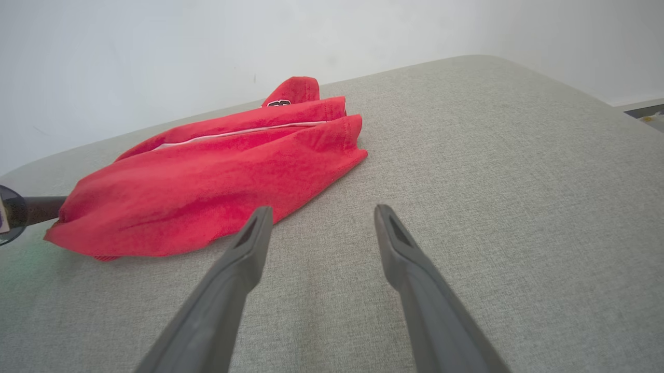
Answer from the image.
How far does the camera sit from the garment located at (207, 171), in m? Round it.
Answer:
0.20m
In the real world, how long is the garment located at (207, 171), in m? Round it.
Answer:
0.27m
